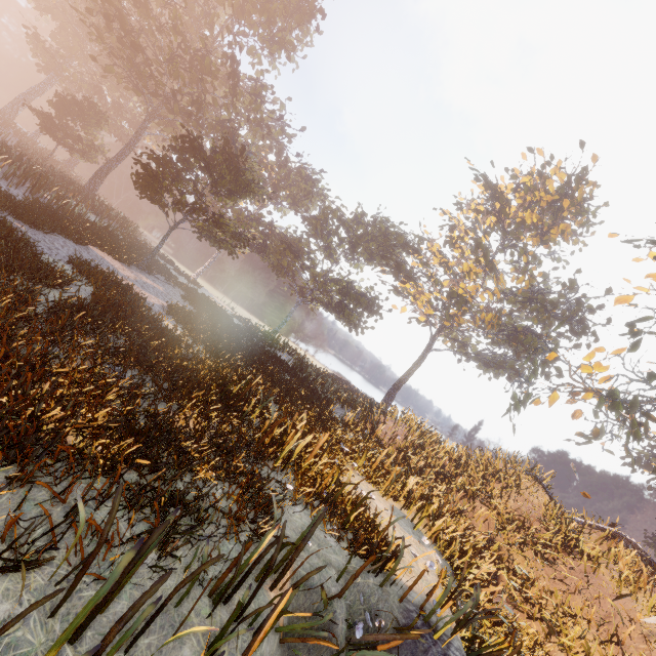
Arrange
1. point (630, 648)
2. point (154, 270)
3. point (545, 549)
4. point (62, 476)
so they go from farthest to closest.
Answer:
point (154, 270) > point (545, 549) > point (630, 648) > point (62, 476)

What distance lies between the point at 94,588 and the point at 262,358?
15046mm

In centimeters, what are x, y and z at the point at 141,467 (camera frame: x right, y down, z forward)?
(-274, 206, 483)

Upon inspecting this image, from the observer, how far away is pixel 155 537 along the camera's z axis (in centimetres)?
277

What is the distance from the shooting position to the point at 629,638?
11445mm

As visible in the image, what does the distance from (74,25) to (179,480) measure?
2110 inches

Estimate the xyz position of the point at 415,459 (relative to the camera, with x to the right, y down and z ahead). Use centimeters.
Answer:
(433, 651, 1620)

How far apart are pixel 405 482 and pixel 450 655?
6.39 m

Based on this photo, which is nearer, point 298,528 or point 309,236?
point 298,528

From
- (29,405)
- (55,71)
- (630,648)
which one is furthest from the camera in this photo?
(55,71)

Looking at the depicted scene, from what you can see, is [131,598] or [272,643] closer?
[131,598]

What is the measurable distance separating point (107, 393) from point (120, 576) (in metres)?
3.75

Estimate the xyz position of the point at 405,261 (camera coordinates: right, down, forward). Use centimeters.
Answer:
(808, -690, 3425)

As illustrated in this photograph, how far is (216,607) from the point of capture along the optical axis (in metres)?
3.50

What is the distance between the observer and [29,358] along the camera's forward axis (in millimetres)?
5066

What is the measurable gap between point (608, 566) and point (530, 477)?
4.29 meters

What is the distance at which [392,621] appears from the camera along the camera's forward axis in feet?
17.4

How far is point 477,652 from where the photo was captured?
6.60 metres

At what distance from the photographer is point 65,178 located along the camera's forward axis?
2625cm

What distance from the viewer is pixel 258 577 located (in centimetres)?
430

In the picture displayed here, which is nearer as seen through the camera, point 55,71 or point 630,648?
point 630,648

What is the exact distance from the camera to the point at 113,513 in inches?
107

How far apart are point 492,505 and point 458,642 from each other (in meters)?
11.1
